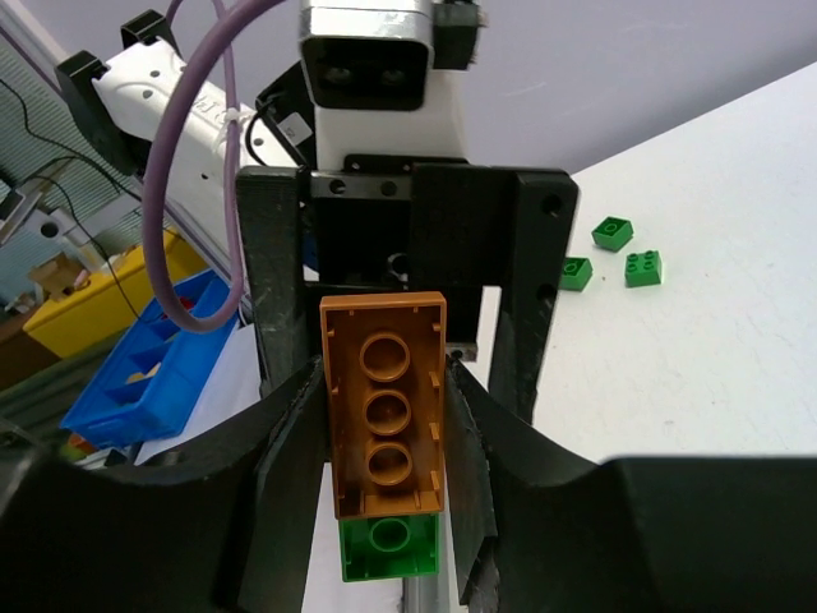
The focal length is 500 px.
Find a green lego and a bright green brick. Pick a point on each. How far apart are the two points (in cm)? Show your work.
Green lego: at (642, 273), depth ≈ 51.0 cm
Bright green brick: at (577, 271), depth ≈ 55.3 cm
Gap across the image ≈ 5.3 cm
Depth gap = 55.3 - 51.0 = 4.3 cm
Straight-line distance = sqrt(gap across the image^2 + depth gap^2) = sqrt(5.3^2 + 4.3^2) = 6.8 cm
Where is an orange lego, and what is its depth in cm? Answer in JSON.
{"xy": [384, 339], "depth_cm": 13.1}
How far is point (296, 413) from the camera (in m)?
0.101
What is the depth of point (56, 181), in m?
0.775
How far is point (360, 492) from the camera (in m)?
0.144
